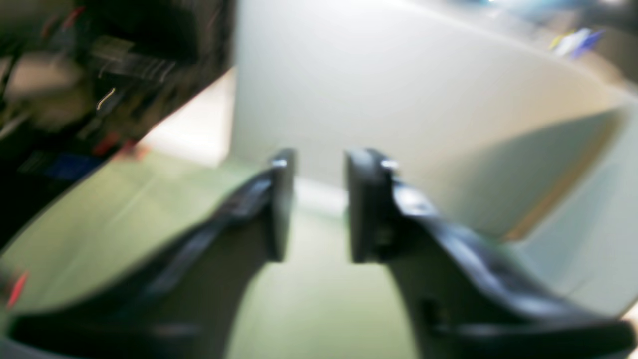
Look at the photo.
**Which of the point at (354, 120) and the point at (31, 227) is at the front, depth-wise? Tell me briefly.**
The point at (31, 227) is closer.

**Could you tell me how far apart the point at (637, 122) and the point at (399, 85) really are, in mm? Tell me briefly.**
Estimated: 492 millimetres.

**the depth at the point at (74, 191), in mm? Tell me briefly.**
Around 461 millimetres.

**Distance of the point at (399, 85) from the lens, in mm? Tell me briefly.**
Approximately 529 millimetres.

**Estimate the distance between the camera and the point at (637, 122). Use mm. Tell me briefly.**
About 534 millimetres.

**Need the closer of the point at (352, 32) and the point at (314, 111) to the camera. Tell me briefly.**
The point at (352, 32) is closest.

